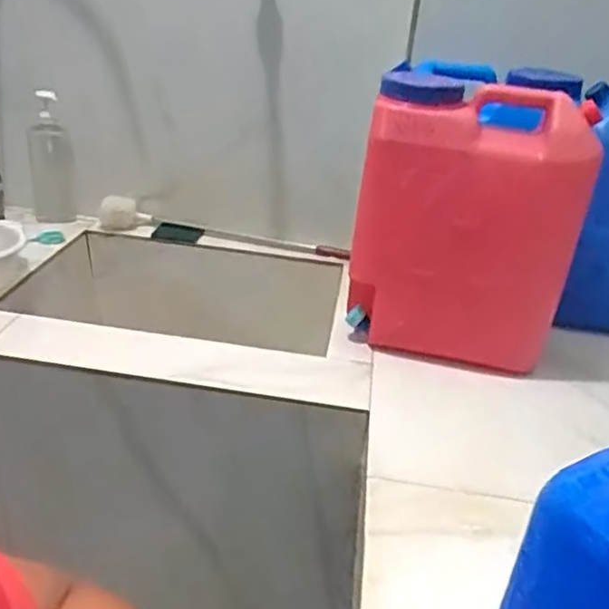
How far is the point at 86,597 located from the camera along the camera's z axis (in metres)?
0.30

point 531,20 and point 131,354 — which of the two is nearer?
point 131,354

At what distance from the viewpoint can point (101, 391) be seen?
1010 mm

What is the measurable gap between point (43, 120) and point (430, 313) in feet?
3.13

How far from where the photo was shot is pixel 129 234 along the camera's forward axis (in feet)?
4.97

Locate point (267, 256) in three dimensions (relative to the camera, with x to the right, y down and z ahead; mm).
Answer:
(-83, -106, 1470)

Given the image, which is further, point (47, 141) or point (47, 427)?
point (47, 141)

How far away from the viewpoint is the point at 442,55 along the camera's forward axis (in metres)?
1.32

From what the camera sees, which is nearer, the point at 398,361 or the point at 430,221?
the point at 430,221

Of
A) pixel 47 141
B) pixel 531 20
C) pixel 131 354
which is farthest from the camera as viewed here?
pixel 47 141

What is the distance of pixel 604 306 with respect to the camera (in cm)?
117.6

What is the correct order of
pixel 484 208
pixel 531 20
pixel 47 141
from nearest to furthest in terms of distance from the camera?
1. pixel 484 208
2. pixel 531 20
3. pixel 47 141

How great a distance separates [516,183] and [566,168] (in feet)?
0.23

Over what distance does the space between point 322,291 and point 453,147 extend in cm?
57.8

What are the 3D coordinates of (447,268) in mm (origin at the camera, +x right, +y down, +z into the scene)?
(219, -54, 1022)

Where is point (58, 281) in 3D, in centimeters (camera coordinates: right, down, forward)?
(-53.0, -5.0, 139.4)

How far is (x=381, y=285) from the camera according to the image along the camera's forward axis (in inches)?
42.23

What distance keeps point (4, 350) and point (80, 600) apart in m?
0.87

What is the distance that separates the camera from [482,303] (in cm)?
103.2

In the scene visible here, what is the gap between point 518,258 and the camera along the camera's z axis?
99.4 centimetres

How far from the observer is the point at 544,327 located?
104.1cm

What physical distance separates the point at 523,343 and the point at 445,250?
0.657ft

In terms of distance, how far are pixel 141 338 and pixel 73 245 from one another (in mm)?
441
